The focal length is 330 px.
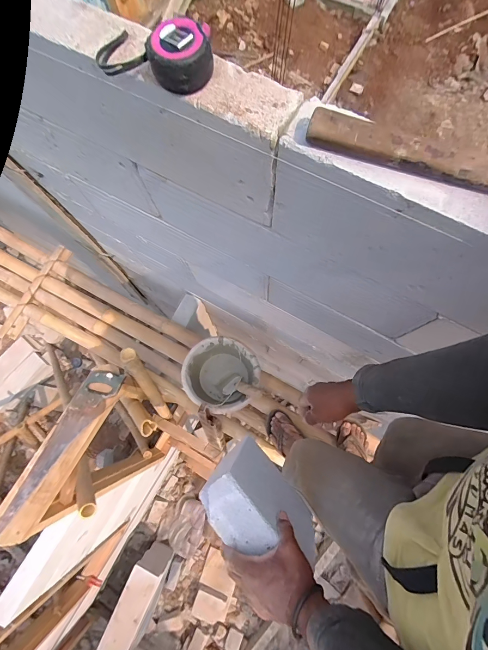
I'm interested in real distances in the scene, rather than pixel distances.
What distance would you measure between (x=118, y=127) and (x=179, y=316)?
957 mm

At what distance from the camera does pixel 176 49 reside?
352 millimetres

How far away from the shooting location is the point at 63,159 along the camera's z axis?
31.67 inches

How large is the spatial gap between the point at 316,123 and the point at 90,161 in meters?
0.58

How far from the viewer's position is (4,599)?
1.31 meters

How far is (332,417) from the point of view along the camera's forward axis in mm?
518

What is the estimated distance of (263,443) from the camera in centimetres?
122.9

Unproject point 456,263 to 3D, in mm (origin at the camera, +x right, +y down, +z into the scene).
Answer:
(257, -74, 397)

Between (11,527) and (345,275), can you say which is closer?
(345,275)

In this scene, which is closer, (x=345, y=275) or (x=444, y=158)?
(x=444, y=158)

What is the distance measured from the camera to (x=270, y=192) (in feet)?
1.54

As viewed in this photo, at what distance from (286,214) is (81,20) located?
364 millimetres

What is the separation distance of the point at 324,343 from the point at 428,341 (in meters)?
0.45

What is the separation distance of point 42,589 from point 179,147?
184.4cm

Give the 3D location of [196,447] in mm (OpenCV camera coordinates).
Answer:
(-206, 529, 1421)

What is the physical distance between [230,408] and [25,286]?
3.794 feet

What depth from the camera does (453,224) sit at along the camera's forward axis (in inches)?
13.48

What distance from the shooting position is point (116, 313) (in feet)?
4.63

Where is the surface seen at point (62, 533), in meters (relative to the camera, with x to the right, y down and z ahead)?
(-0.884, 1.019, 1.602)

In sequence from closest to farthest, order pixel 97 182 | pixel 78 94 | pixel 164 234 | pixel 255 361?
pixel 78 94
pixel 97 182
pixel 164 234
pixel 255 361

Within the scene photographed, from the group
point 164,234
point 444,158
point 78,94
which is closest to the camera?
point 444,158

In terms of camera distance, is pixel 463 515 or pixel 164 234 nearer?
pixel 463 515

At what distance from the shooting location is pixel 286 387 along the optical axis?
50.50 inches
